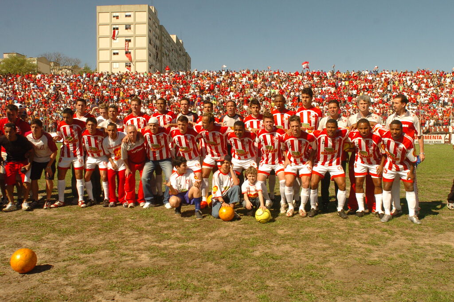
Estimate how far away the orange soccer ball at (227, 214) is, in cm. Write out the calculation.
Endpoints: (218, 213), (234, 213)
Physical size ≈ 28.6 cm
Apparent size = 234 − 218 = 16 px
Focal length ≈ 340 px
Depth = focal length × physical size / apparent size = 340 × 28.6 / 16 = 607.8 cm
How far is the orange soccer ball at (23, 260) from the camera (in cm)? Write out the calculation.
Endpoints: (9, 260), (37, 260)
Physical size ≈ 31.4 cm
Apparent size = 37 − 9 = 28 px
Depth = focal length × physical size / apparent size = 340 × 31.4 / 28 = 381.3 cm
